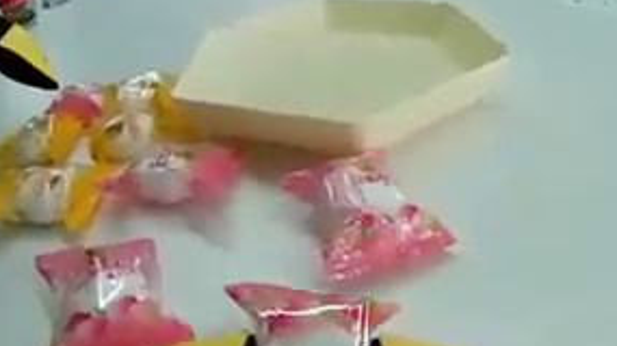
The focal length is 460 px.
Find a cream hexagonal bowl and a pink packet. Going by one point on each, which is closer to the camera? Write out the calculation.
Cream hexagonal bowl: at (327, 74), depth ≈ 31.2 cm
Pink packet: at (375, 234), depth ≈ 16.1 cm
Compare the depths: 16.1 < 31.2
Answer: pink packet
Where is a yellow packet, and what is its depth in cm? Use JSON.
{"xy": [63, 197], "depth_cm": 20.3}
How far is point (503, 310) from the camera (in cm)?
13.7
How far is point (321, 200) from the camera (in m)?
0.187
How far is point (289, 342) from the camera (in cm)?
9.7
